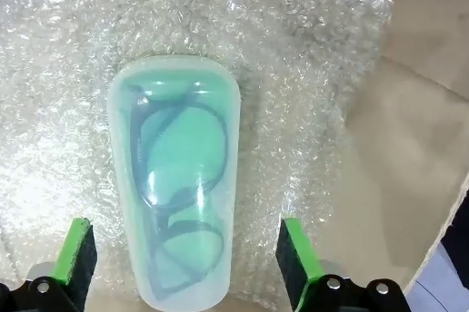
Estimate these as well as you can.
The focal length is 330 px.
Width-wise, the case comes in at 6 cm.
